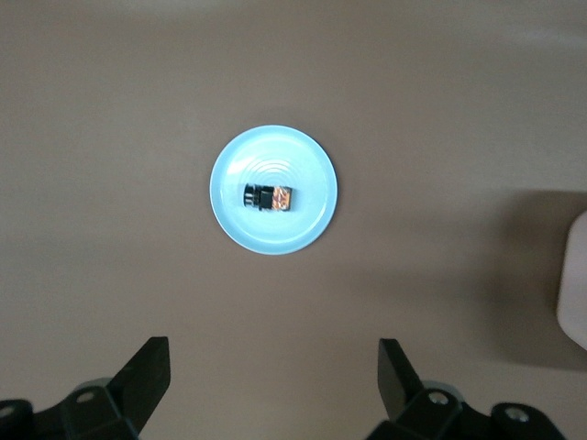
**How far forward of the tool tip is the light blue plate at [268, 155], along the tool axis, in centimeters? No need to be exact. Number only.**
37

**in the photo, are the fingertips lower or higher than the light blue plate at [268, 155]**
lower

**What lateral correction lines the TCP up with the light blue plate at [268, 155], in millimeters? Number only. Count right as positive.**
-31

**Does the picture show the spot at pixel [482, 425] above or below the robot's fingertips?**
below

